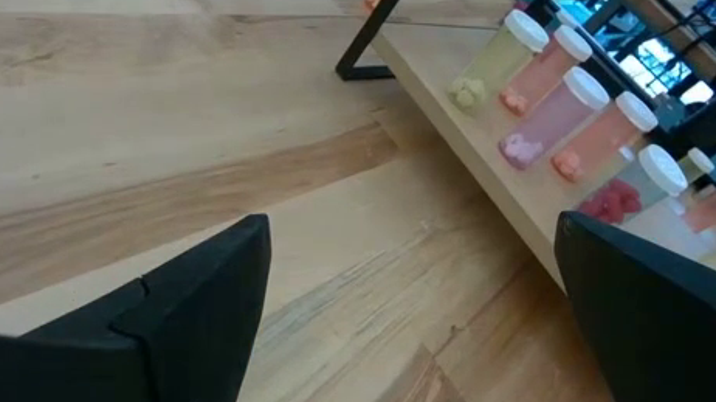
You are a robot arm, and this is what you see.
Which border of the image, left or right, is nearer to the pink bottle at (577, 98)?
right

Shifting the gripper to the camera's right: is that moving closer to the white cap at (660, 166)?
yes

